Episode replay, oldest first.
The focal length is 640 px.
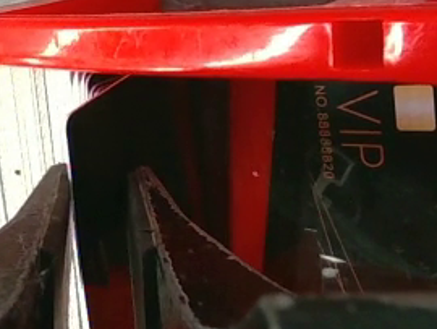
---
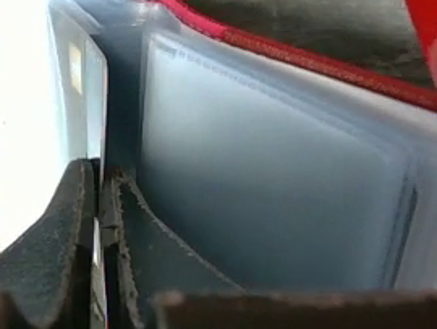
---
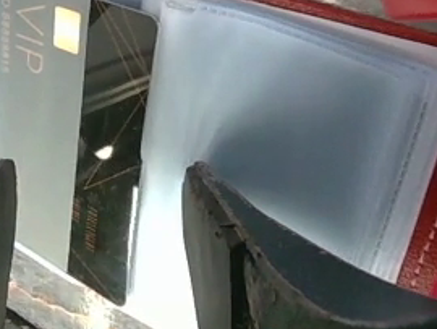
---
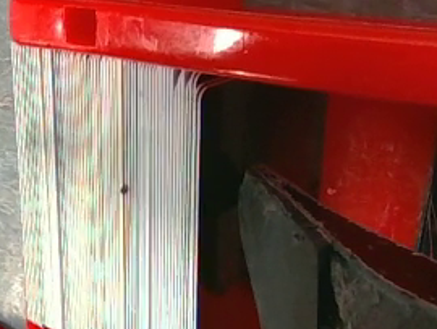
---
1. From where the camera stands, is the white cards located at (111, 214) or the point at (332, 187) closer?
The white cards located at (111, 214).
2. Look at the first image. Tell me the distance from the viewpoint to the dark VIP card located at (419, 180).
16.3 centimeters.
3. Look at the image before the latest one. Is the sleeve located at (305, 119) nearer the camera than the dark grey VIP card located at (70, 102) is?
Yep.
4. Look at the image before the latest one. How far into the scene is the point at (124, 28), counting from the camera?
14.7 centimeters.
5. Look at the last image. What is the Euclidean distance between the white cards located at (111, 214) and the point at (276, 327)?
5.1 centimeters.
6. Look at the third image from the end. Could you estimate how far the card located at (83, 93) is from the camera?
16.0 centimeters.
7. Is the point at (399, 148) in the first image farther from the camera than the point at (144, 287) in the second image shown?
Yep.
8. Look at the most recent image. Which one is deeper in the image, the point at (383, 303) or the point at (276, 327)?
The point at (276, 327).
